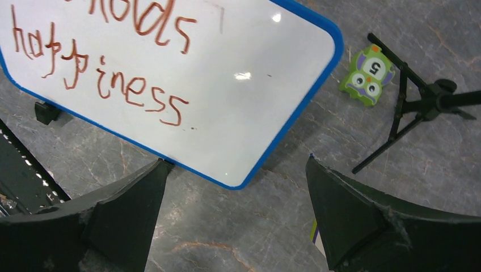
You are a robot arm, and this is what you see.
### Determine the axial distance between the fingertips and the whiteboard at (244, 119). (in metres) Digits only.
0.074

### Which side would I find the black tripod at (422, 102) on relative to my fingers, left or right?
right

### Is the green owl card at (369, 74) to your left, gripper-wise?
no

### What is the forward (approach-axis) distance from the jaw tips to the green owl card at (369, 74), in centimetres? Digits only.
17.9

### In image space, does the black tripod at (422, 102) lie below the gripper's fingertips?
no

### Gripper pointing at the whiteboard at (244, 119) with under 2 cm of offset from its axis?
no

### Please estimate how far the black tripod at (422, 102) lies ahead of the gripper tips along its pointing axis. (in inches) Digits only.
5.0

